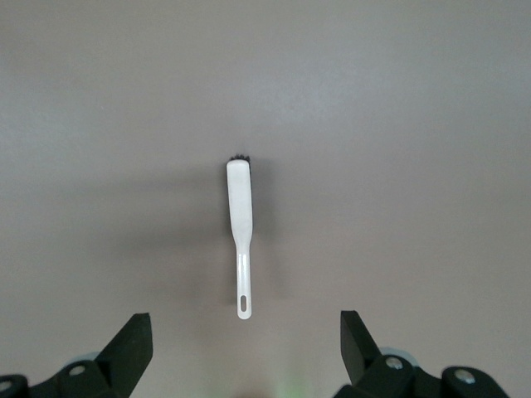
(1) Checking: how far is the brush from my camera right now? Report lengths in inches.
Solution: 22.5 inches
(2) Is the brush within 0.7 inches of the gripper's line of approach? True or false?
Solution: false
